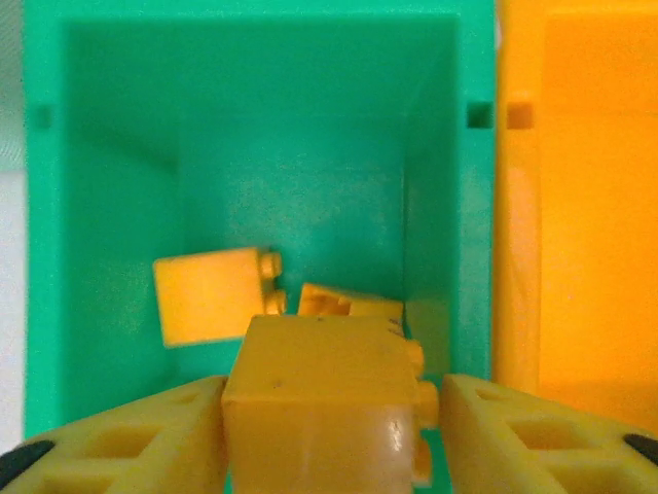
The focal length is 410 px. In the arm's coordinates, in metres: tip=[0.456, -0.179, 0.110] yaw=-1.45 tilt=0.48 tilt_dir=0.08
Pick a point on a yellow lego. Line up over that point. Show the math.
Yellow lego: at (319, 401)
Going straight down, the gripper lands at: (336, 397)
Gap right in the image: about -0.003 m
Gap up in the image: about 0.006 m
Image right, in the arm's axes = (cos(yaw), sin(yaw)) = (cos(-1.45), sin(-1.45)) = (0.121, -0.993)
Image up, in the arm's axes = (-sin(yaw), cos(yaw)) = (0.993, 0.121)
Move = gap right * image right + gap up * image up = -0.003 * (0.121, -0.993) + 0.006 * (0.993, 0.121) = (0.006, 0.004) m
New position = tip + move = (0.456, -0.179) + (0.006, 0.004) = (0.462, -0.175) m
Distance to move = sqrt(0.006^2 + 0.004^2) = 0.007 m
Lined up before the move (within 0.02 m)? 0.007 < 0.02, so yes
